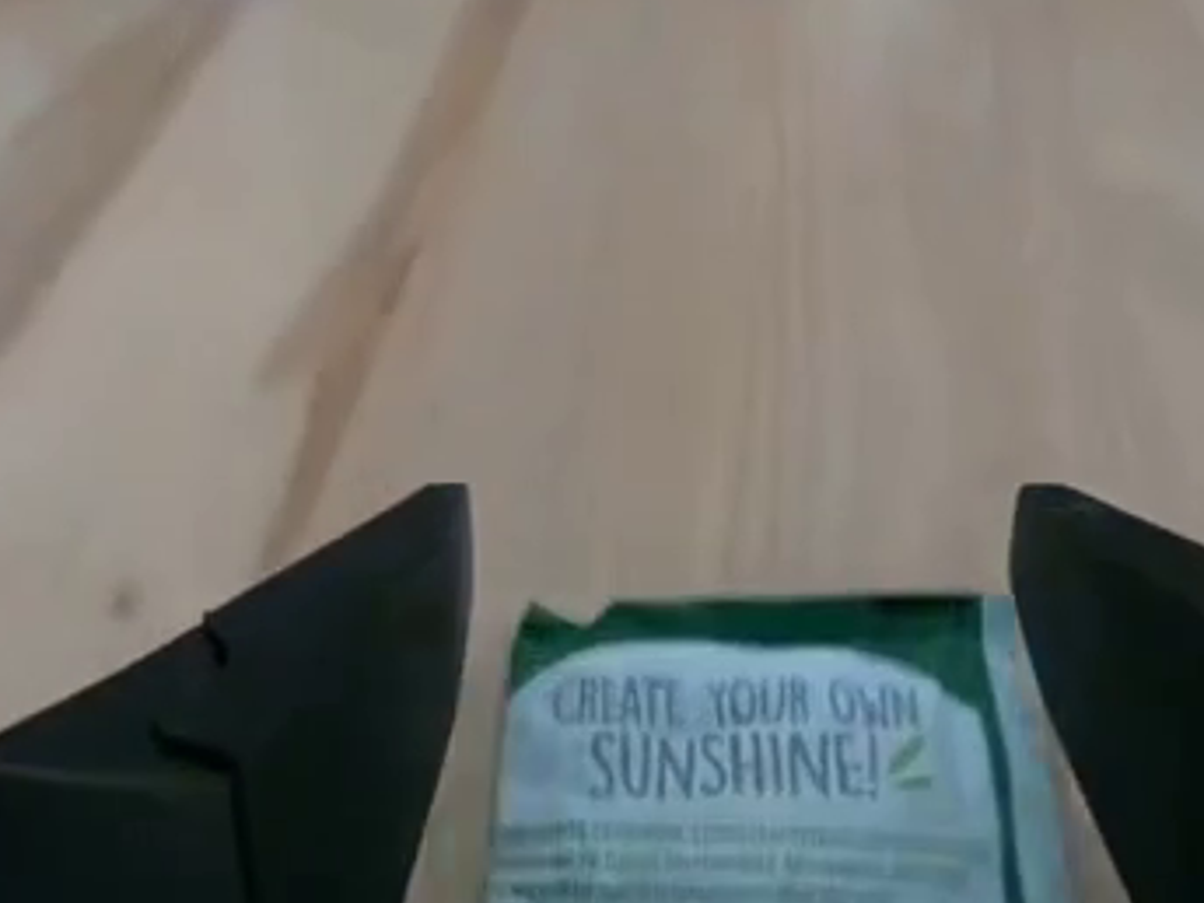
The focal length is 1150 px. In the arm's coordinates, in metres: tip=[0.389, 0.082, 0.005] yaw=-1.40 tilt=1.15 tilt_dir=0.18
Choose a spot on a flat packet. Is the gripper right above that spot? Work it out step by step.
Flat packet: at (754, 764)
Where the gripper would land: (732, 643)
Error right in the image ≈ 0.002 m
Error up in the image ≈ -0.013 m
Image right, in the arm's axes = (cos(yaw), sin(yaw)) = (cos(-1.40), sin(-1.40)) = (0.170, -0.985)
Image up, in the arm's axes = (-sin(yaw), cos(yaw)) = (0.985, 0.170)
Move = error right × image right + error up × image up = 0.002 × (0.170, -0.985) + (-0.013) × (0.985, 0.170) = (-0.012, -0.004) m
New position = tip + move = (0.389, 0.082) + (-0.012, -0.004) = (0.377, 0.078) m
Length of the move = √((-0.012)² + (-0.004)²) = 0.013 m
Lined up (within 0.02 m)? 0.013 < 0.02, so yes
